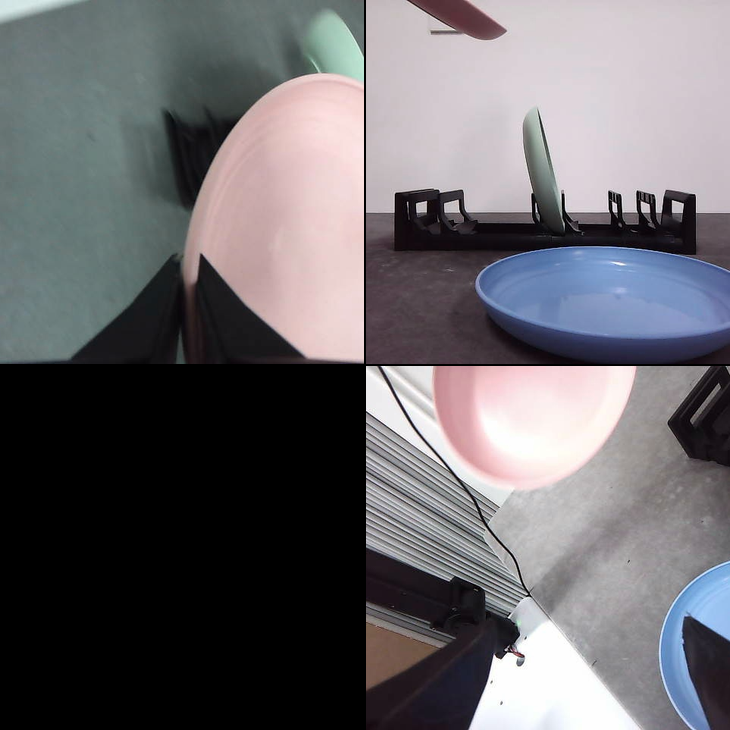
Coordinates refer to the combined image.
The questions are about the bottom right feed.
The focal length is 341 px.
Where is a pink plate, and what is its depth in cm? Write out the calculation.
Position in the image: (530, 419)
Endpoints: (442, 428), (614, 428)
Apparent size = 614 - 442 = 172 px
Real size ≈ 15.7 cm
Depth = focal length · real size / apparent size = 341 · 15.7 / 172 = 31.1 cm
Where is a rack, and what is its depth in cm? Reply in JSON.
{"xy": [719, 419], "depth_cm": 50.0}
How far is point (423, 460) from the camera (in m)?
1.37
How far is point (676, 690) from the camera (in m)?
0.37
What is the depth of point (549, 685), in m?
0.51
